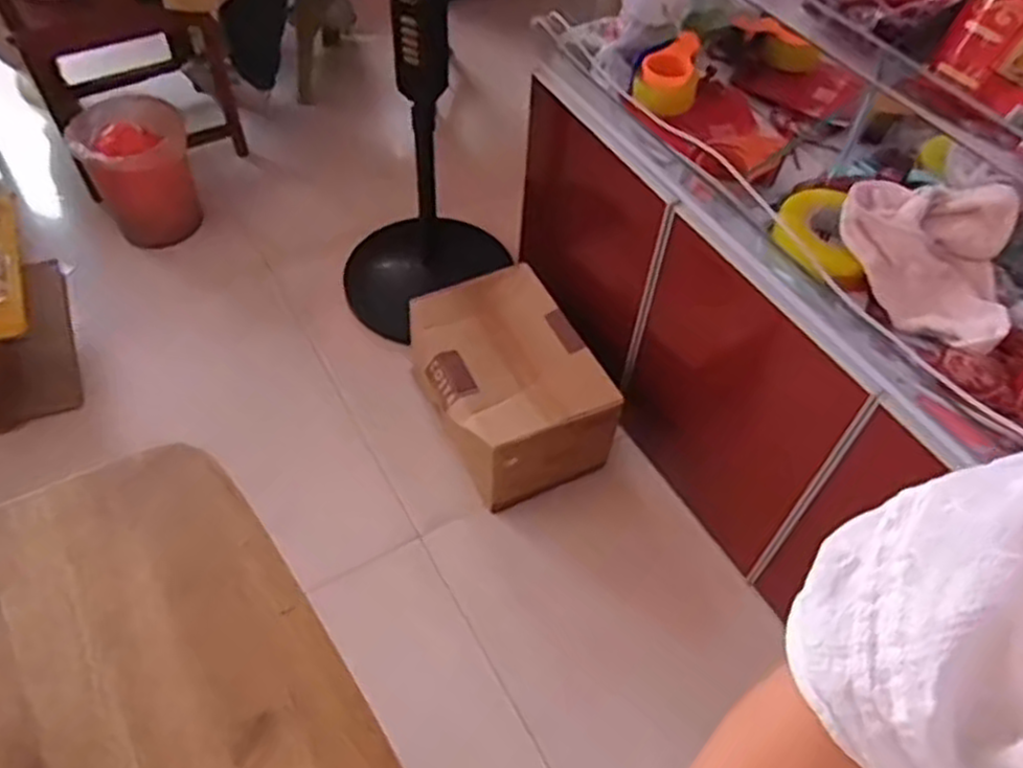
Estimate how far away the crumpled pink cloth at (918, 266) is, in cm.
99.0
